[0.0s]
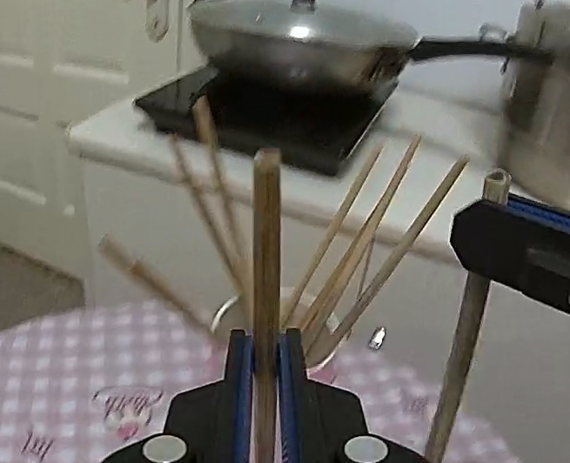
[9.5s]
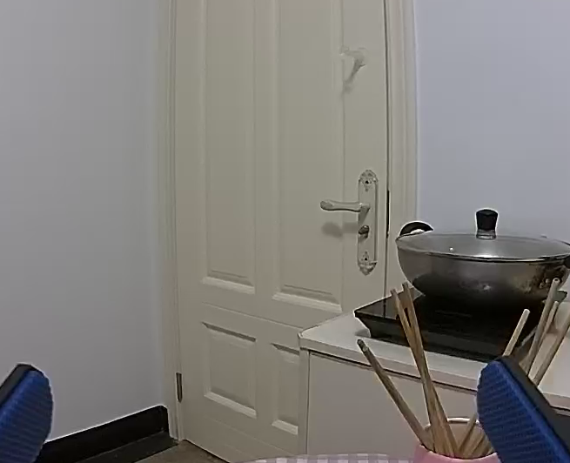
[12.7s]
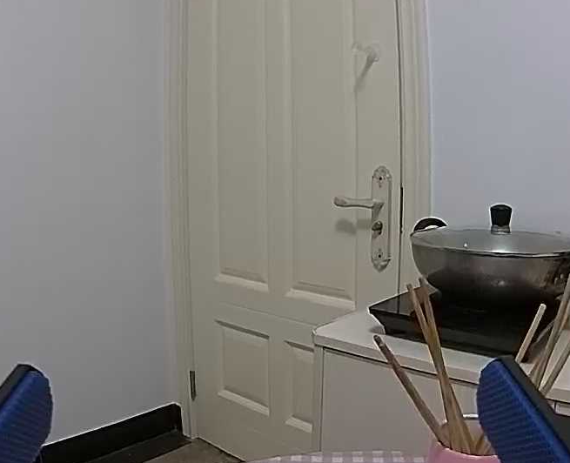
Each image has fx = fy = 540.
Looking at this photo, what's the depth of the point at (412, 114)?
1223 millimeters
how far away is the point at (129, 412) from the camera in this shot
1820 millimeters
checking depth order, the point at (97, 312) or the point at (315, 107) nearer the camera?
the point at (315, 107)
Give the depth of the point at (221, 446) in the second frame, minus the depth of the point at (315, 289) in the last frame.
306 millimeters
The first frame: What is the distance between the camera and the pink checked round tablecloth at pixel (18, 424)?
358 millimeters
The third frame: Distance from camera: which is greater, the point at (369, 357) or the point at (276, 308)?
the point at (276, 308)
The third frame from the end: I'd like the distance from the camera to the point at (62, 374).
407 millimeters
